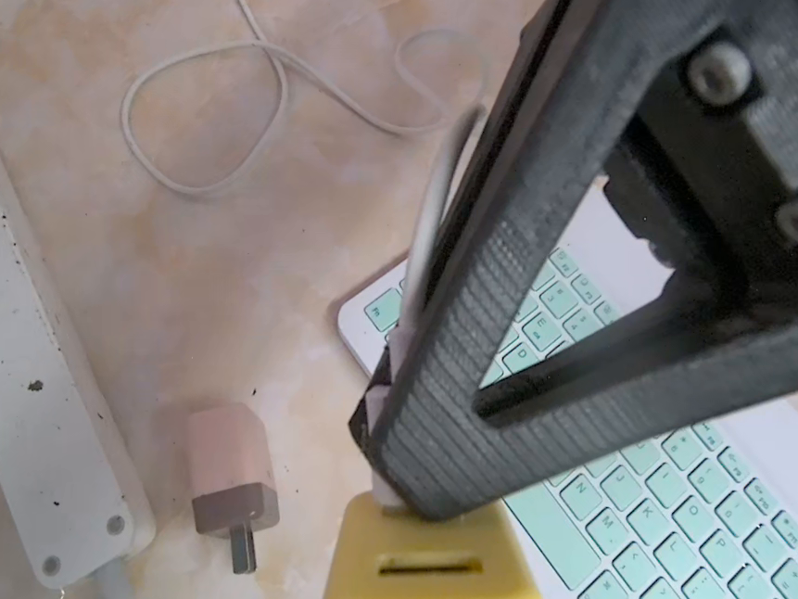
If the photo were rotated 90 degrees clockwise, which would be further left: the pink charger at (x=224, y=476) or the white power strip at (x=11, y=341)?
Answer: the pink charger
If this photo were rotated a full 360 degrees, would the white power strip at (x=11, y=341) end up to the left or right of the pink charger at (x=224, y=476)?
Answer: left
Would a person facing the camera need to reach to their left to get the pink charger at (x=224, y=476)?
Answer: no
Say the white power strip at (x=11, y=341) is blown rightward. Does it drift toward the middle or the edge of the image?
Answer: the middle
